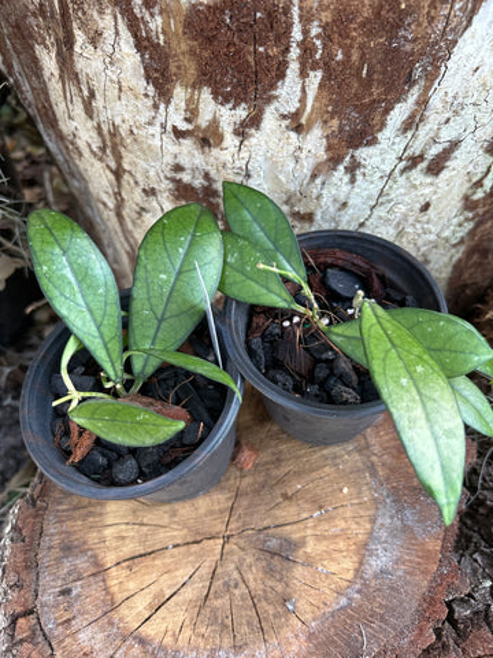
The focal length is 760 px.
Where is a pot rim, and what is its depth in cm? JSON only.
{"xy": [293, 399], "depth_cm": 33.9}
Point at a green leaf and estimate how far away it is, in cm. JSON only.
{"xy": [416, 406], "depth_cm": 28.6}
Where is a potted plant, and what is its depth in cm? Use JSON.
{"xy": [114, 347], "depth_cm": 34.5}
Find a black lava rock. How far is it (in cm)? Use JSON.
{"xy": [341, 283], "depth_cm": 37.9}
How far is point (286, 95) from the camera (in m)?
0.35
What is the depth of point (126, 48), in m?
0.34
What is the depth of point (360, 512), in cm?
38.2
